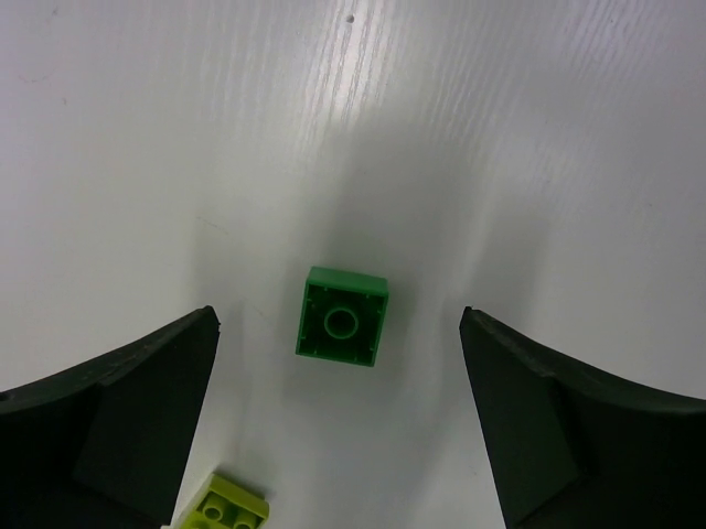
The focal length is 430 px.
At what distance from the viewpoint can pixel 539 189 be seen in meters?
0.17

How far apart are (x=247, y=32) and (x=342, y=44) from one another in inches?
1.39

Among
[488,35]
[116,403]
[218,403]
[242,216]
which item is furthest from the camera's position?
[218,403]

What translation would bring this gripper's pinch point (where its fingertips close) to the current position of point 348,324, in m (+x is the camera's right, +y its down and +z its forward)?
(0.003, 0.005, 0.023)

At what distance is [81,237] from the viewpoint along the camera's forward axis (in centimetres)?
18.2

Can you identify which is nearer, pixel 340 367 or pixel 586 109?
pixel 586 109

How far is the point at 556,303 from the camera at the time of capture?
0.19 m

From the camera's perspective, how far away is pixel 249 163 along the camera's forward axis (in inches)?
6.76

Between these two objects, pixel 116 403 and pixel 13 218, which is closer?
pixel 116 403

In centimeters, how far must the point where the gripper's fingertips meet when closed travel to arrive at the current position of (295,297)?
4.3

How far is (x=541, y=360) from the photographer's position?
9.5 cm

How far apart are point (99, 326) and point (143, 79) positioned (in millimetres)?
109

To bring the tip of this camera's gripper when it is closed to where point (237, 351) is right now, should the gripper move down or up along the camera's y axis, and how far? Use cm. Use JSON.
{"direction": "down", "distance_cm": 2.0}

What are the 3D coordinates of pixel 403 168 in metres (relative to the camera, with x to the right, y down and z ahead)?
(0.018, -0.038, 0.171)

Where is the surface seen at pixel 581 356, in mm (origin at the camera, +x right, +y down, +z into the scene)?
(101, 41, 192)

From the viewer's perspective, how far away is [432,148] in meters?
0.17

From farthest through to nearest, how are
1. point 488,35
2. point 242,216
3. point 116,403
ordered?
point 242,216
point 488,35
point 116,403

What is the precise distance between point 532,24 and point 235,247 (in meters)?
0.14

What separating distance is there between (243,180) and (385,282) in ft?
0.23

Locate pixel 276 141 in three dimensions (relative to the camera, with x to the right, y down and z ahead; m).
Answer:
(-0.032, -0.048, 0.169)

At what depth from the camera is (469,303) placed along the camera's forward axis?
187 millimetres

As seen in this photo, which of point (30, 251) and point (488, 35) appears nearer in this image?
point (488, 35)

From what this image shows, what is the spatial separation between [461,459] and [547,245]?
111 mm

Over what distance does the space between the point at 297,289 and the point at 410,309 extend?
5.0cm

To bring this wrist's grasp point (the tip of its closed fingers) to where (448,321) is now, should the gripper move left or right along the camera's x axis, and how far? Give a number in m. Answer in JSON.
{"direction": "right", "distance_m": 0.047}

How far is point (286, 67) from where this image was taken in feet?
0.53

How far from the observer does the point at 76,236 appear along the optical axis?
0.595ft
